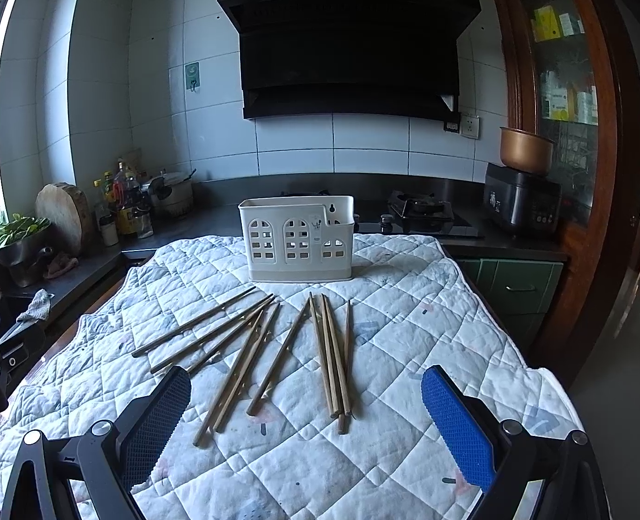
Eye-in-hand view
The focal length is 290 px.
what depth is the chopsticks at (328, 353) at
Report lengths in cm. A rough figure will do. That's 34 centimeters.
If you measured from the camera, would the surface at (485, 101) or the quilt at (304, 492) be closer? That would be the quilt at (304, 492).
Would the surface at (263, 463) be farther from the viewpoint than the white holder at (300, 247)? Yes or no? no
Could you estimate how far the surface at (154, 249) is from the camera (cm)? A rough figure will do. It's 79 centimeters away.
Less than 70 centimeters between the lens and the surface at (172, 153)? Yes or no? no
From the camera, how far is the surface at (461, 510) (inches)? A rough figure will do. The camera is 6 inches from the surface at (461, 510).
